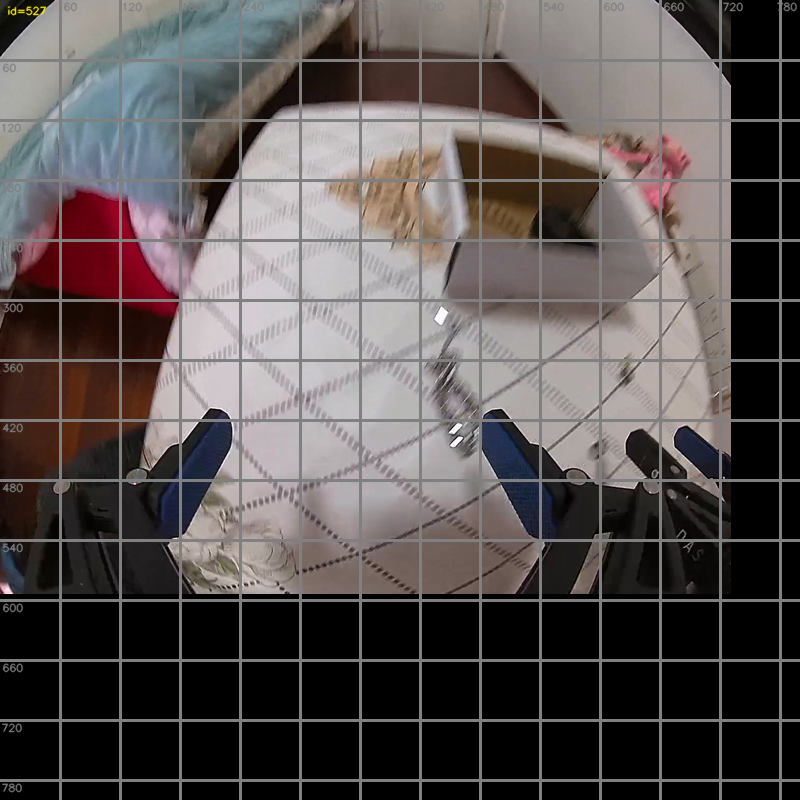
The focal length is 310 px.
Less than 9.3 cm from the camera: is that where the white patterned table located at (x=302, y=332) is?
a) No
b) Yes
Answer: a
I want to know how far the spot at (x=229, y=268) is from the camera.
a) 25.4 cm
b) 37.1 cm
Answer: a
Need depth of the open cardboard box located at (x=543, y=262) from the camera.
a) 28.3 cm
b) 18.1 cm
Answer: b
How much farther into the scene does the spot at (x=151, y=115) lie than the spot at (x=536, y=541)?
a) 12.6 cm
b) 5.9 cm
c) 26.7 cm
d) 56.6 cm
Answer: a
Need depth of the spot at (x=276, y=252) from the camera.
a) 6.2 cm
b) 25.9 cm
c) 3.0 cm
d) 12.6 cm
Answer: b
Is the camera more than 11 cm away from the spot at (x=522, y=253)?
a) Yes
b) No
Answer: a
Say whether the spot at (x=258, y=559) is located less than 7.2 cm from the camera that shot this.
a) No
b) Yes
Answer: a
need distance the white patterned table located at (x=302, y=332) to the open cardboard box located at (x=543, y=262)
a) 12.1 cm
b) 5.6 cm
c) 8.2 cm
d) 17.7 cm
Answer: d
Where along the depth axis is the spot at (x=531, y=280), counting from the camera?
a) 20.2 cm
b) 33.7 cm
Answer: a
